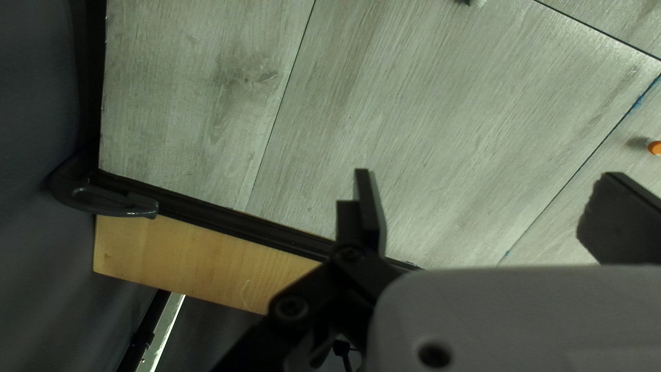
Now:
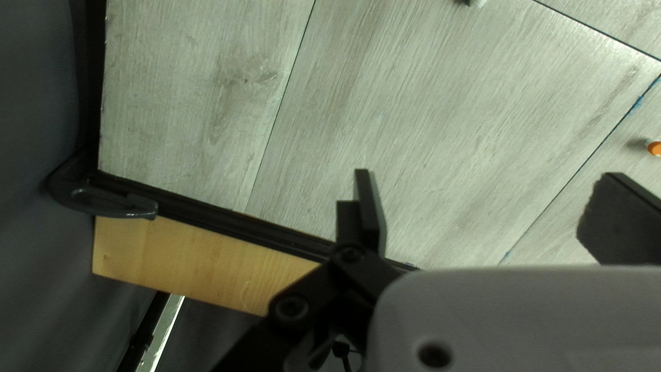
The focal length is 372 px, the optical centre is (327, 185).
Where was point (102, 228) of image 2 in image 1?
[103, 227]
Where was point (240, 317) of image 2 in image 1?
[241, 316]
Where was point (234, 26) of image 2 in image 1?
[235, 26]
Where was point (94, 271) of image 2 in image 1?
[95, 269]
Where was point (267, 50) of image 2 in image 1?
[267, 49]
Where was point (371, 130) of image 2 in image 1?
[371, 130]
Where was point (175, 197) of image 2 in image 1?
[175, 197]
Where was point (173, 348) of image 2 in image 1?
[174, 346]
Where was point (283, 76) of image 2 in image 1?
[283, 76]
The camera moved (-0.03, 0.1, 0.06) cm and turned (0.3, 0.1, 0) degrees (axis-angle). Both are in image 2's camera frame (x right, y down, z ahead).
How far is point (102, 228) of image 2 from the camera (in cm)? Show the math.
In image 1: (103, 227)
Lens distortion: small
Corrected for the turn = (103, 227) rotated by (-0.3, -0.1, 0) degrees = (102, 229)
Disparity in y = 229 − 228 = 1 px, too small to triangulate
Depth ≈ 42.9 cm
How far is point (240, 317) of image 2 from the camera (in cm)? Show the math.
In image 1: (241, 316)
Lens distortion: small
Corrected for the turn = (241, 316) rotated by (-0.3, -0.1, 0) degrees = (240, 318)
Disparity in y = 318 − 317 = 1 px, too small to triangulate
Depth ≈ 73.9 cm
